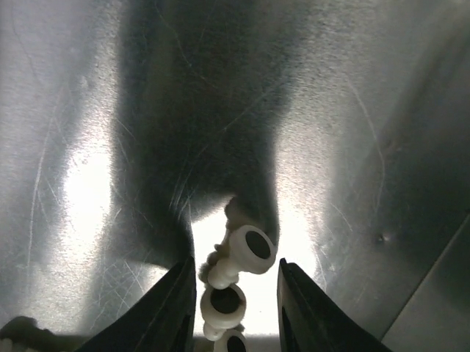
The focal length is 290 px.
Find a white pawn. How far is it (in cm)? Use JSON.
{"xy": [222, 306], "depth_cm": 9.5}
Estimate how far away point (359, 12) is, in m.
0.074
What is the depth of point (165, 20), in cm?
6.9
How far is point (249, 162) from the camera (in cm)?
8.7
